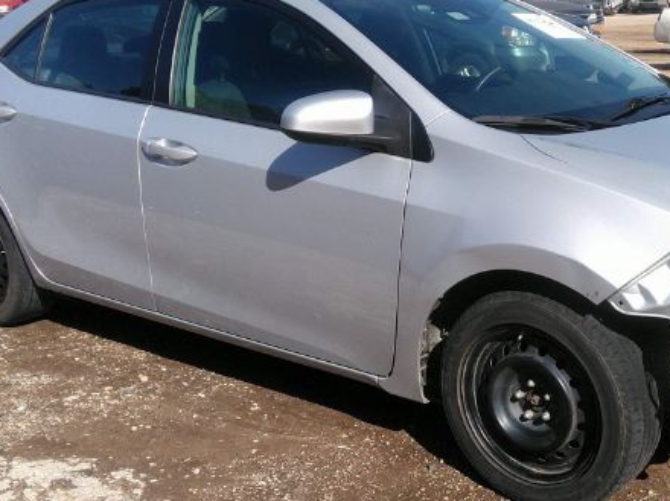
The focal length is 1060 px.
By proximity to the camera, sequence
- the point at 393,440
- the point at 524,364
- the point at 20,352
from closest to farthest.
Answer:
1. the point at 524,364
2. the point at 393,440
3. the point at 20,352

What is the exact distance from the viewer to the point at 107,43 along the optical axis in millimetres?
4720

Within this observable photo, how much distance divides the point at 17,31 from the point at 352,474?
2763 mm

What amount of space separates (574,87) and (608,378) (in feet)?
4.65

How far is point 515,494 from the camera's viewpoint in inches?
137

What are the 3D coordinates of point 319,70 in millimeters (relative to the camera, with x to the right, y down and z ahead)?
(-55, -655, 3899)

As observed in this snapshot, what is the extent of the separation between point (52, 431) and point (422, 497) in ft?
5.20

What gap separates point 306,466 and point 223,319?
696 mm

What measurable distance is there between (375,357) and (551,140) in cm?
98

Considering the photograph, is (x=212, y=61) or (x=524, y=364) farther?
(x=212, y=61)

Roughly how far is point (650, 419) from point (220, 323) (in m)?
1.81

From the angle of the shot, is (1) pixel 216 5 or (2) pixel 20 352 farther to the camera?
(2) pixel 20 352

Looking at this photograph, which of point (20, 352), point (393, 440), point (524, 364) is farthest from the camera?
point (20, 352)

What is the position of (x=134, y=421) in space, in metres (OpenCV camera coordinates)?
(-0.80, 0.69, 4.41)

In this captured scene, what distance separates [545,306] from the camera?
3.21 meters

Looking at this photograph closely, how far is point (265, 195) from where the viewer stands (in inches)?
154

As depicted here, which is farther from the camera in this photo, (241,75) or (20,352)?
(20,352)

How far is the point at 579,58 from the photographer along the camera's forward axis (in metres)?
4.39

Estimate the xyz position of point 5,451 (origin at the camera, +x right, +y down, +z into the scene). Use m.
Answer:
(-1.24, 0.76, 4.20)

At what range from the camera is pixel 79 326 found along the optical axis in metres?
5.58

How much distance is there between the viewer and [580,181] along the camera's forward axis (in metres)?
3.19

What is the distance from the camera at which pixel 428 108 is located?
3.57 metres

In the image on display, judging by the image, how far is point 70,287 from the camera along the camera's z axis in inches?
195
